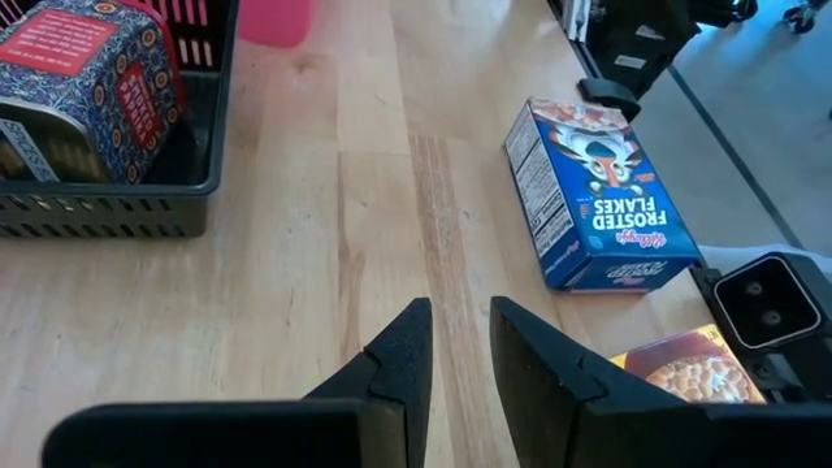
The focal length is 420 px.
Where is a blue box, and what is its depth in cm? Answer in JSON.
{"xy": [614, 242], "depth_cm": 21.7}
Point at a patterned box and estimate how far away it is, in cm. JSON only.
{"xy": [91, 82], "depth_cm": 16.0}
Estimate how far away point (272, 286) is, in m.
0.201
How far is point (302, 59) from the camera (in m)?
0.301
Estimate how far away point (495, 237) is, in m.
0.253
